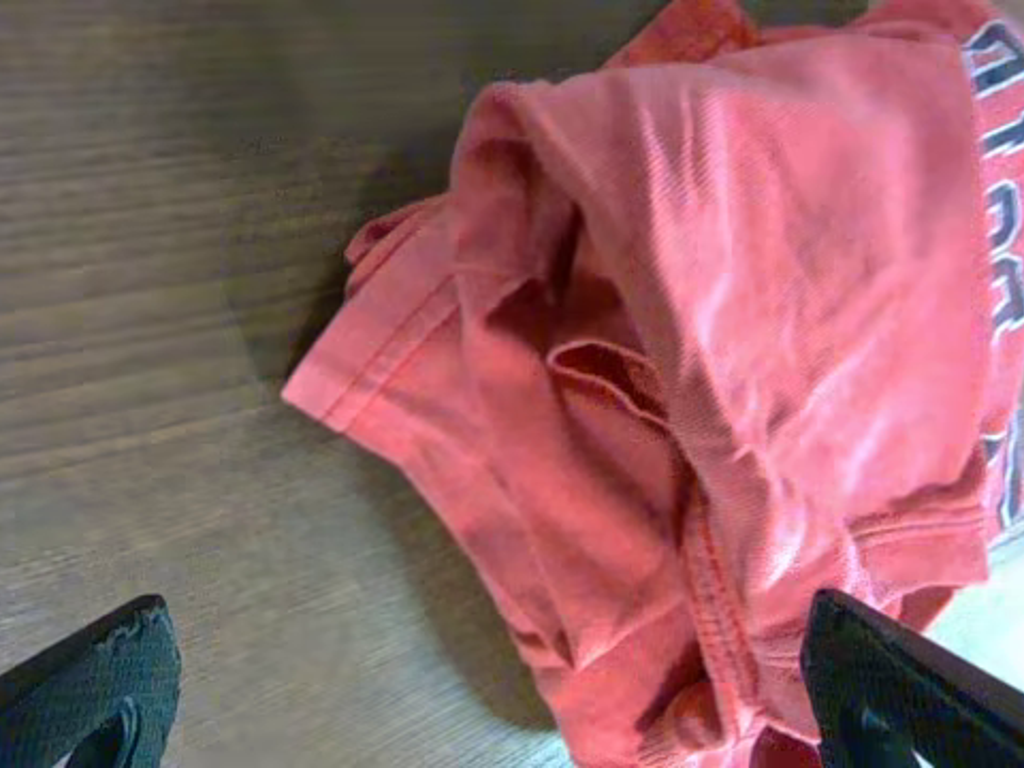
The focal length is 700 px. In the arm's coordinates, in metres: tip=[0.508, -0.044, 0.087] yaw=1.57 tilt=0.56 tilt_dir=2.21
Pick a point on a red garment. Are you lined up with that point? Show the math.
Red garment: at (670, 350)
Spot straight below the gripper: (327, 469)
Error right in the image ~ 0.036 m
Error up in the image ~ 0.037 m
Image right, in the arm's axes = (cos(yaw), sin(yaw)) = (cos(1.57), sin(1.57)) = (0.001, 1.000)
Image up, in the arm's axes = (-sin(yaw), cos(yaw)) = (-1.000, 0.001)
Move = error right * image right + error up * image up = 0.036 * (0.001, 1.000) + 0.037 * (-1.000, 0.001) = (-0.037, 0.036) m
Target = tip + move = (0.508, -0.044) + (-0.037, 0.036) = (0.471, -0.008) m
Distance to move = sqrt((-0.037)**2 + 0.036**2) = 0.052 m
Lined up (within 0.02 m)? 0.052 >= 0.02, so no
